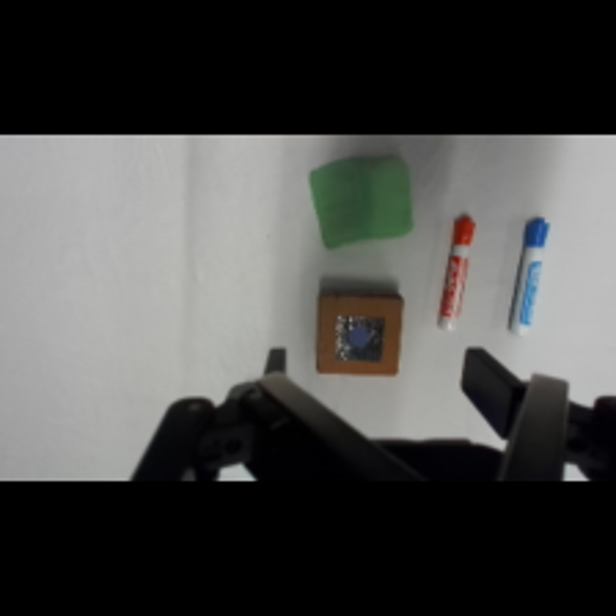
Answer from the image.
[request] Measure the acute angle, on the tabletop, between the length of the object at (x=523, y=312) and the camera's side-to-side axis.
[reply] 86°
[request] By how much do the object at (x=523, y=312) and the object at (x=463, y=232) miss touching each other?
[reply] 57 millimeters
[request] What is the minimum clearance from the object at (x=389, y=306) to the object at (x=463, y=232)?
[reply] 51 millimeters
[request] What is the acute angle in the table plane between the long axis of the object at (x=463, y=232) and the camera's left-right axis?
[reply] 87°
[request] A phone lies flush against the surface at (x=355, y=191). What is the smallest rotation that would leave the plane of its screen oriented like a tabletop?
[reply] 19°
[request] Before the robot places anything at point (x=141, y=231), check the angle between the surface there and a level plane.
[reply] 0°
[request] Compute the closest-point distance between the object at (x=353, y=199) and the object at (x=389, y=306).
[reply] 52 millimeters
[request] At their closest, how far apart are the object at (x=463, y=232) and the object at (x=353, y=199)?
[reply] 50 millimeters
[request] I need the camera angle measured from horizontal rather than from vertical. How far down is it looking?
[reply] 78°
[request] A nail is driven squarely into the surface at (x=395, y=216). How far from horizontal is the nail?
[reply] 56°
